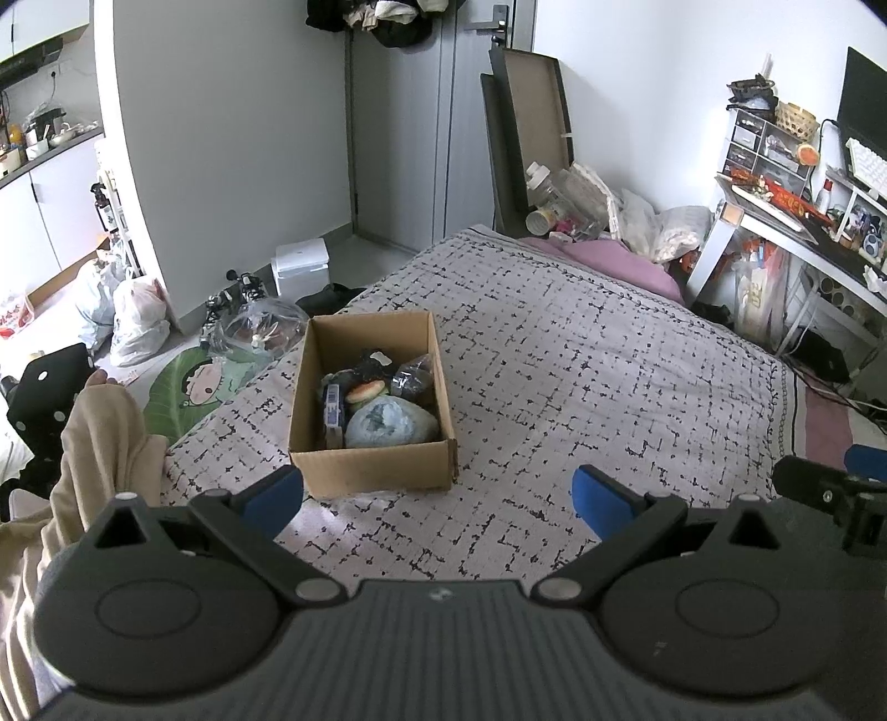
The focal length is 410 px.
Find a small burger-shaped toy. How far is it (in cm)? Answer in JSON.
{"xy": [365, 391], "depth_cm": 45.4}
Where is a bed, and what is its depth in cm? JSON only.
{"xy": [582, 388], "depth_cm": 54.2}
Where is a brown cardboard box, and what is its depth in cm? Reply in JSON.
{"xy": [371, 466], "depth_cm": 37.3}
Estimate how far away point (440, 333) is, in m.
0.62
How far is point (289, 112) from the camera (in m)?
1.23
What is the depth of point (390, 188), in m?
1.58
